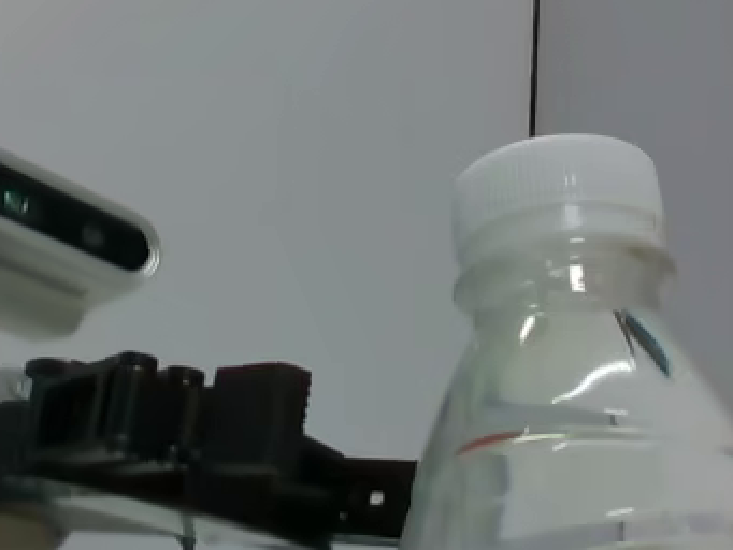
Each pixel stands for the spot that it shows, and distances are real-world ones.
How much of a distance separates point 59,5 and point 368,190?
0.23 meters

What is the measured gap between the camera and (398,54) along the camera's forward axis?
0.87 m

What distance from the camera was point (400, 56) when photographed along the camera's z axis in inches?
34.23

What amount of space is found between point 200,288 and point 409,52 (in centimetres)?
20.9

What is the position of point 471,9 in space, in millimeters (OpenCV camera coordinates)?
(70, -177, 882)

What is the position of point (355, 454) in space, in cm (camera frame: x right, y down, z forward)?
(-0.7, 12.3, 88.6)

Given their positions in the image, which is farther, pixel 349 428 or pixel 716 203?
pixel 349 428

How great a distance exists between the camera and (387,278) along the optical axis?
882 millimetres

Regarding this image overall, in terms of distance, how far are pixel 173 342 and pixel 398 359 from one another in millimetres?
158

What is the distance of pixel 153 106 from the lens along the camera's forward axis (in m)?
0.82

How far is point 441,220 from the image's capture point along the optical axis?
891 millimetres

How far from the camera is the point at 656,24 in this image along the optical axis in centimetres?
76.7

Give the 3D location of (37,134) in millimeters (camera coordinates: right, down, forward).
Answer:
(-202, -87, 796)

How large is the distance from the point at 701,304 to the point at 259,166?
290 mm

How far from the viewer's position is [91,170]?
809 mm

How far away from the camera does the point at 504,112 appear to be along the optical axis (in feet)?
2.95

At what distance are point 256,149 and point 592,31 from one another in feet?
0.73

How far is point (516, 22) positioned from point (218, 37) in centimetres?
20.7

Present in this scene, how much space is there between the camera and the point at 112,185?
0.81 m

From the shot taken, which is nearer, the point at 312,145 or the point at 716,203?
the point at 716,203

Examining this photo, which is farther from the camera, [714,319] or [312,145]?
[312,145]
